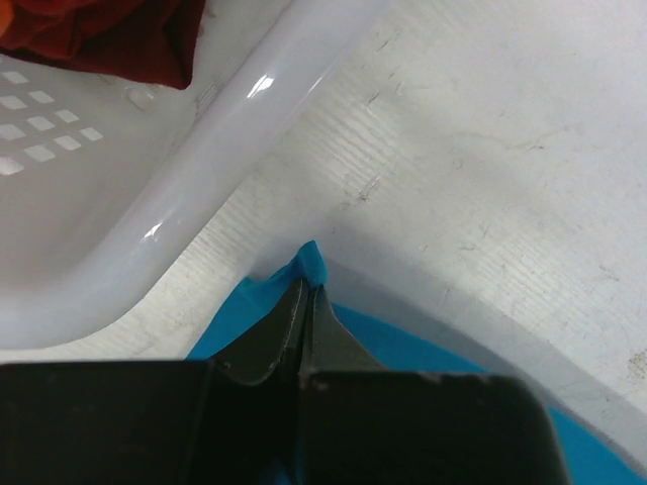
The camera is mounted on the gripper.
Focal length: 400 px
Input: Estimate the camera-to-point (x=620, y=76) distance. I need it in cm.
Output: The depth is 18.2cm.
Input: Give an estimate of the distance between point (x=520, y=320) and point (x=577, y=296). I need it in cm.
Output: They're about 3.4cm apart.
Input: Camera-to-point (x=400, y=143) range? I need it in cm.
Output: 18.4cm.
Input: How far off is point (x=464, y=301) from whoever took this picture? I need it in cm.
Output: 21.0cm.
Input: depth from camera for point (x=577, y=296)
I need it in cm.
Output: Estimated at 21.4cm.
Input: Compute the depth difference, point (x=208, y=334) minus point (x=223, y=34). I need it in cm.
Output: Roughly 3.3cm.
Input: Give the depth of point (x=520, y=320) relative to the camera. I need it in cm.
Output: 21.6cm from the camera.
